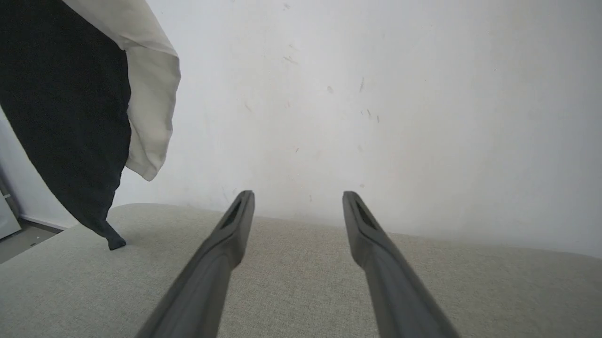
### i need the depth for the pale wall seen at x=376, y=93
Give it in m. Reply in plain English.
The pale wall seen at x=376, y=93 sits 0.455 metres from the camera.

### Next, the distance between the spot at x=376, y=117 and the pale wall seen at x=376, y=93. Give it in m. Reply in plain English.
The distance of the spot at x=376, y=117 from the pale wall seen at x=376, y=93 is about 0.047 metres.

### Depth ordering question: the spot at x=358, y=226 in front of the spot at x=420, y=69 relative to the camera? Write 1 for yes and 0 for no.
1

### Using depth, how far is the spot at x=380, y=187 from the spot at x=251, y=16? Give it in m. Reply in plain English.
The straight-line distance between the spot at x=380, y=187 and the spot at x=251, y=16 is 0.456 metres.

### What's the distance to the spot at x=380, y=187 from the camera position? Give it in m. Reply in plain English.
The depth of the spot at x=380, y=187 is 0.518 metres.

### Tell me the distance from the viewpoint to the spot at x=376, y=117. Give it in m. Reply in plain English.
Judging by eye, the spot at x=376, y=117 is 0.470 metres from the camera.

